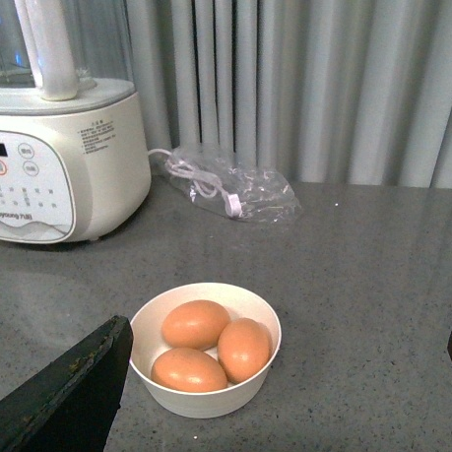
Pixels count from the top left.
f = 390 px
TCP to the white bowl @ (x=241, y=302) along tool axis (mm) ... 197
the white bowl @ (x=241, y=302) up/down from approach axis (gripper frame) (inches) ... 5.9 down
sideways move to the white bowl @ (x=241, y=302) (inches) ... 0.7 to the left
